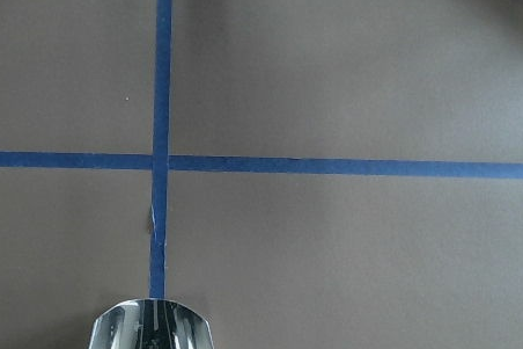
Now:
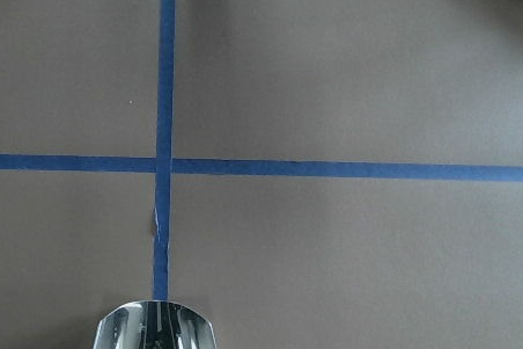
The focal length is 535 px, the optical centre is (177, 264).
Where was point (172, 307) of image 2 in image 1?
[169, 306]
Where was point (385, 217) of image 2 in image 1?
[384, 215]
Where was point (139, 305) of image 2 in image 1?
[135, 303]
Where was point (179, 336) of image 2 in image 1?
[176, 335]
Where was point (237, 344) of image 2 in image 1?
[235, 343]
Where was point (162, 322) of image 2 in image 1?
[159, 321]
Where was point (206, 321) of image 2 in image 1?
[203, 320]
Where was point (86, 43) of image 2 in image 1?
[82, 39]
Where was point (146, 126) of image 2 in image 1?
[143, 123]
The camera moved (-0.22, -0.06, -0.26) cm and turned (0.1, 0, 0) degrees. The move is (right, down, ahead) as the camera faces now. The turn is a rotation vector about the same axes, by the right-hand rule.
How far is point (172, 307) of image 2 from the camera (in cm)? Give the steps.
Match in image 1: (169, 306)
Lens distortion: small
Without the rotation = (169, 306) rotated by (-0.1, 0, 0) degrees = (169, 307)
Parallax in x = 169 − 172 = -3 px, too small to triangulate
Depth by eye ≈ 34.3 cm
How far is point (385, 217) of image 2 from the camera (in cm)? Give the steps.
Match in image 1: (384, 215)
Lens distortion: small
Without the rotation = (384, 215) rotated by (-0.1, 0, 0) degrees = (384, 216)
Parallax in x = 384 − 385 = -1 px, too small to triangulate
Depth by eye ≈ 35.4 cm
